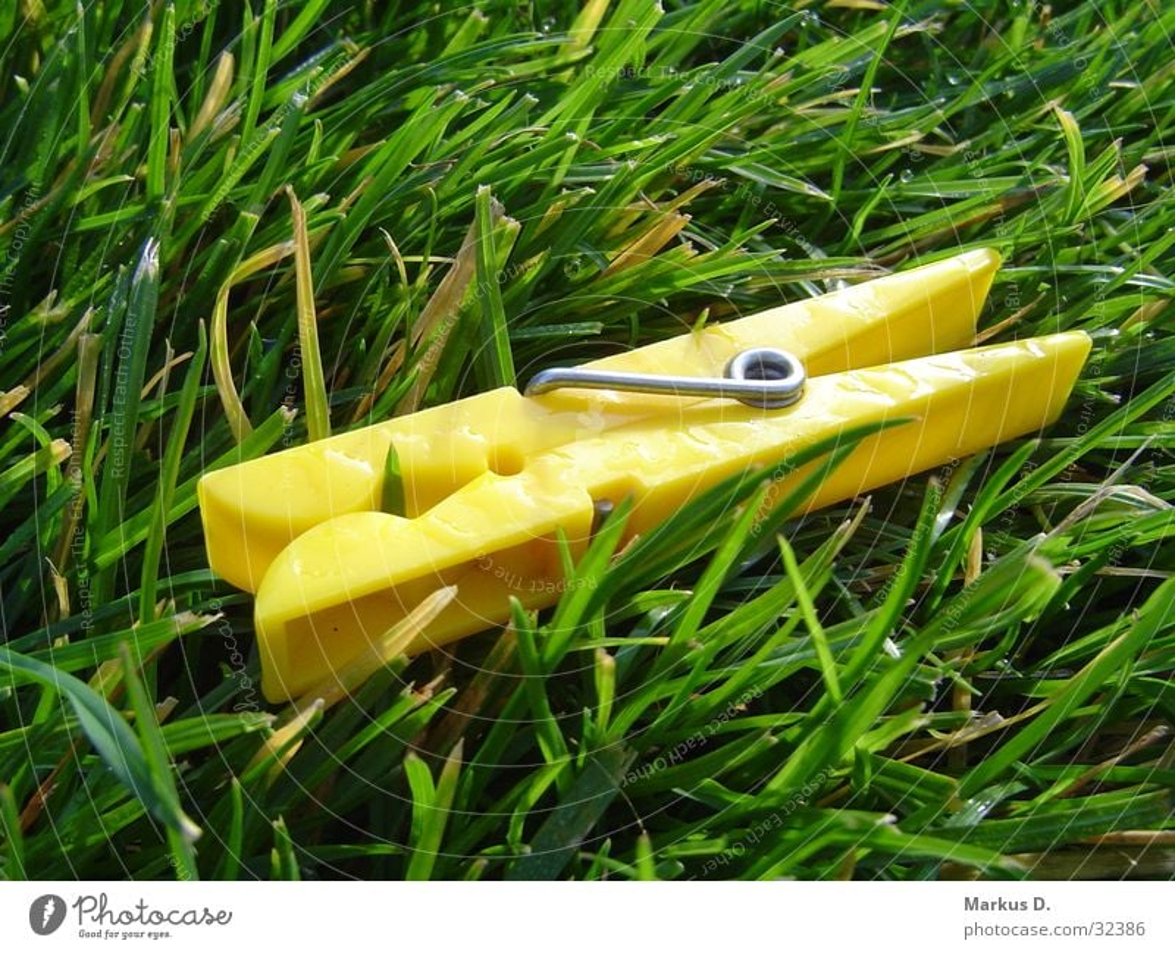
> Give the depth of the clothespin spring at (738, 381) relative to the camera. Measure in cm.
15.8 cm
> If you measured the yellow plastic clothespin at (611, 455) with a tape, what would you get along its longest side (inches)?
2.9 in
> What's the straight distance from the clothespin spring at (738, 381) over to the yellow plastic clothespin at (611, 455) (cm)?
1.3 cm
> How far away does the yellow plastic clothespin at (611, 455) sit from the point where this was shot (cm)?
15.5 cm
